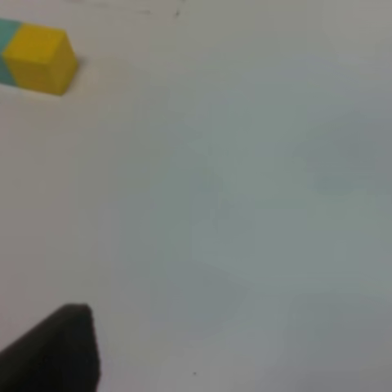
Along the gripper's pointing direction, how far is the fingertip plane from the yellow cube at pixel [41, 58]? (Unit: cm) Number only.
33

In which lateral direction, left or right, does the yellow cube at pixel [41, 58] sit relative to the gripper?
left

